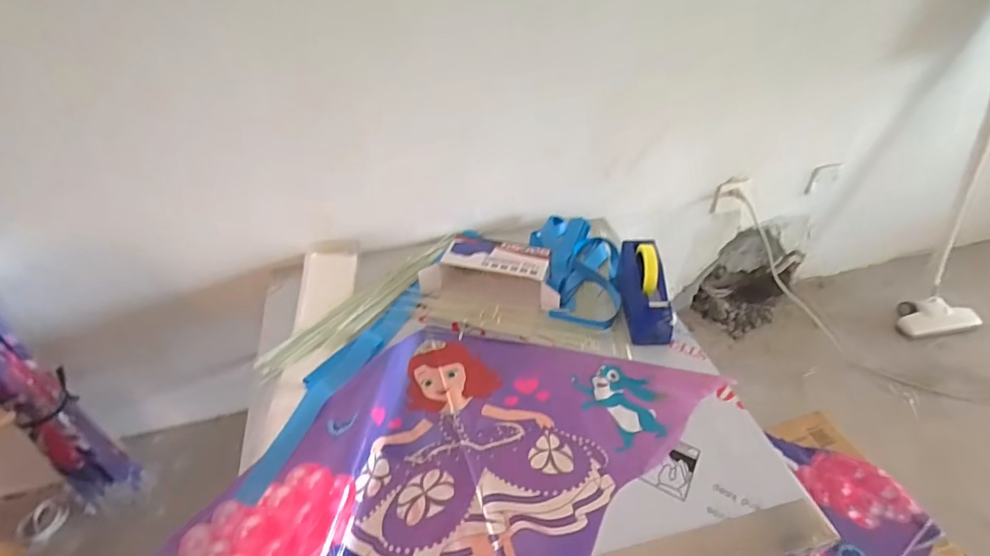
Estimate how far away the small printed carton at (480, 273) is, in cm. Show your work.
Opposite edges: (418, 279), (559, 294)
Actual span ≈ 28.9 cm
Span in pixels = sqrt((559 - 418)^2 + (294 - 279)^2) = 142 px
Focal length ≈ 510 px
Distance from the camera = focal length * actual span / span in pixels = 510 * 28.9 / 142 = 103.8 cm
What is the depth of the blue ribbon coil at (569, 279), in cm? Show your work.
Opposite edges: (578, 217), (578, 324)
Actual span ≈ 22.8 cm
Span in pixels = 324 - 217 = 107 px
Distance from the camera = focal length * actual span / span in pixels = 510 * 22.8 / 107 = 108.7 cm
